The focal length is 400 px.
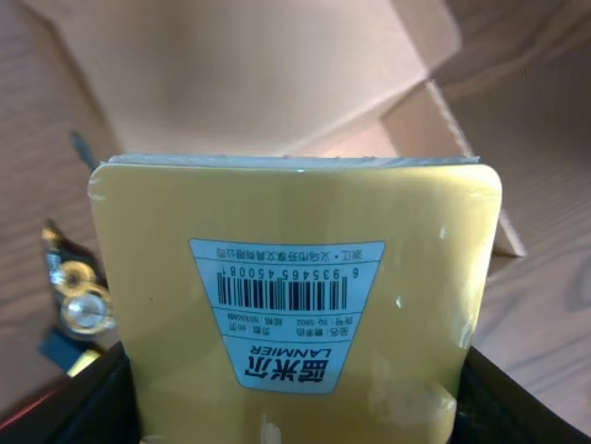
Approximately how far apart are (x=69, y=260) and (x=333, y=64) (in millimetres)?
259

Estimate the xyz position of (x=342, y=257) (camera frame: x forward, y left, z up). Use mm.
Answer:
(63, -7, -6)

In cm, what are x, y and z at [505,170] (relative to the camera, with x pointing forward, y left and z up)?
(36.5, -19.0, 4.6)

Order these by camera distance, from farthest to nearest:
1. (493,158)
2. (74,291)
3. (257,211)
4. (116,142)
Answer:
(493,158)
(74,291)
(116,142)
(257,211)

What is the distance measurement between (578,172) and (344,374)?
40.0cm

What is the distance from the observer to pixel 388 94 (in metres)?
0.25

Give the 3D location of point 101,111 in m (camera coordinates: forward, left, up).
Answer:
(0.232, 0.114, 0.065)

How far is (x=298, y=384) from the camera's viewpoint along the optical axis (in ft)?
0.23

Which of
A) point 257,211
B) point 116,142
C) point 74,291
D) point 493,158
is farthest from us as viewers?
point 493,158

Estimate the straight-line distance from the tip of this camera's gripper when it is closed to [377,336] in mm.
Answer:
35

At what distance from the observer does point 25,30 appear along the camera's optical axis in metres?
0.32

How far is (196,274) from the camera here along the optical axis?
0.07 metres

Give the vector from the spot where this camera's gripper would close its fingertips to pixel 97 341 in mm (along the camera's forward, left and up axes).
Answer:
(238, 165, -67)

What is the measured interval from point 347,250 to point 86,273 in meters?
0.32

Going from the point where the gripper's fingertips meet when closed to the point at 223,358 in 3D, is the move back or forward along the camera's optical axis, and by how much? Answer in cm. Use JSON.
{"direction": "back", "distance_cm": 2.6}

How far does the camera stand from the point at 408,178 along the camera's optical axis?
6.2 centimetres

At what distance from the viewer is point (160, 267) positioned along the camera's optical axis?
0.07 m

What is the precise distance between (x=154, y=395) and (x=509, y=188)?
0.37 meters

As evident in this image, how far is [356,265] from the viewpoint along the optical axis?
0.210ft

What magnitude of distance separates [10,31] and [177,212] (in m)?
0.37

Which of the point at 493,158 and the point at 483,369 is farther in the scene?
the point at 493,158

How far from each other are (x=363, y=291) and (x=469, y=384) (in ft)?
0.09

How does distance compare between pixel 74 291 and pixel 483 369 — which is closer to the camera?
pixel 483 369

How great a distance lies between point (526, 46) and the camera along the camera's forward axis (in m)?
0.36

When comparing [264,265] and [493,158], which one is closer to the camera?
[264,265]

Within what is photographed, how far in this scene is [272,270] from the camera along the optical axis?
0.208 feet

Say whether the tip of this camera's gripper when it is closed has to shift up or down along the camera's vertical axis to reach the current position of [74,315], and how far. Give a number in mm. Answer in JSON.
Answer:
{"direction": "down", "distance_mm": 44}
